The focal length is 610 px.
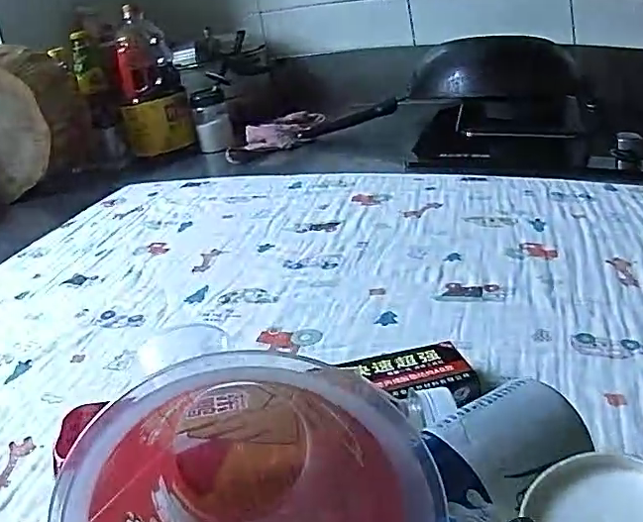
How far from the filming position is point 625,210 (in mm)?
570

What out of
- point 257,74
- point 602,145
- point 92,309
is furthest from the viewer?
point 257,74

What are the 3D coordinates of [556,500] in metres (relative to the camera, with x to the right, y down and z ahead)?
(0.070, 0.066, 0.158)

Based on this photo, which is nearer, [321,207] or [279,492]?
[279,492]

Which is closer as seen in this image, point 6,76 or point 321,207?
point 321,207

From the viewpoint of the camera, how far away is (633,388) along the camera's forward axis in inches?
12.80

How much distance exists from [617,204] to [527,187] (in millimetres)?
105

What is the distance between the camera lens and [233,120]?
42.40 inches

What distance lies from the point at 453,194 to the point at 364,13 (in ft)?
2.315

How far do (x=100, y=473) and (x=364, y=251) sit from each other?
431mm

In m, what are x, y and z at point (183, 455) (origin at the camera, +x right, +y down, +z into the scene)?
(-0.029, 0.041, 0.121)

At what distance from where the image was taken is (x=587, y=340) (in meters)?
0.377

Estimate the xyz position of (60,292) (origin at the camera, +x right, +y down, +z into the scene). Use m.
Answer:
(-0.254, 0.027, 0.558)

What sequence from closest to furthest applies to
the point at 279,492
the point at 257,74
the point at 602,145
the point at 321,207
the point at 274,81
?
the point at 279,492
the point at 321,207
the point at 602,145
the point at 257,74
the point at 274,81

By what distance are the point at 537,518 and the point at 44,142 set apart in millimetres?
962

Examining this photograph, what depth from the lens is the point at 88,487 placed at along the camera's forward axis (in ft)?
0.398

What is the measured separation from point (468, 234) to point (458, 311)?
141 millimetres

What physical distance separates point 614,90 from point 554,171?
49.5 centimetres

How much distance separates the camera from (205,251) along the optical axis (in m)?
0.597

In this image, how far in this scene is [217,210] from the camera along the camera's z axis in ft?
2.322

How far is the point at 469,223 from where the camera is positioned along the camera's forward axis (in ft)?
1.891

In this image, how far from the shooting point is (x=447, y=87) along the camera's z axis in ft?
3.051

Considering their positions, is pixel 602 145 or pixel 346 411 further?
pixel 602 145
